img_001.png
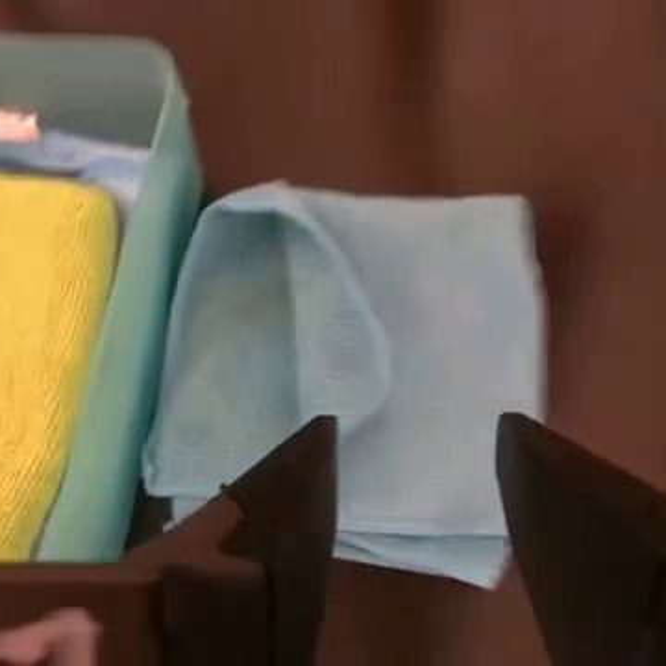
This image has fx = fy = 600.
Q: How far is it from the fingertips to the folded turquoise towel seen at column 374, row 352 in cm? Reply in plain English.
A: Straight-line range from the fingertips to the folded turquoise towel seen at column 374, row 352: 13.8 centimeters.
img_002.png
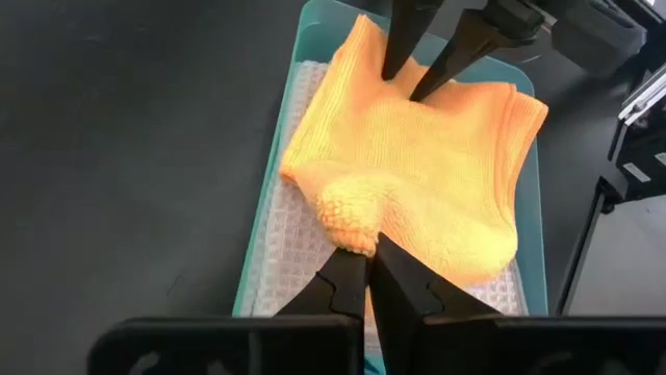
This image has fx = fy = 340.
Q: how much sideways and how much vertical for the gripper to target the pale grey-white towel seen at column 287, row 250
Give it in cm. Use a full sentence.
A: Lining up the fingers on the pale grey-white towel seen at column 287, row 250 means moving them 4.0 centimeters left and 5.0 centimeters down.
